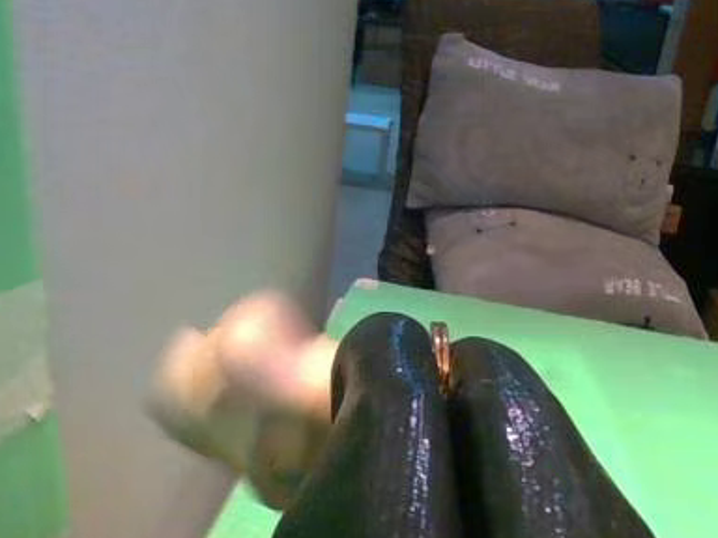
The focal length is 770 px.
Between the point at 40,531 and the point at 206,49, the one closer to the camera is the point at 40,531.
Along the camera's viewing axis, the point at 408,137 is 112.3 cm out.
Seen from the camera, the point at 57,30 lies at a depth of 28.1 cm.
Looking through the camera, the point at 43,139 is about 28.1 cm away.
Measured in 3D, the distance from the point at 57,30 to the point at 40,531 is 19.3 cm.
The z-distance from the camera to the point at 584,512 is 6.3 cm.
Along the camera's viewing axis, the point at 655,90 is 112.0 cm out.
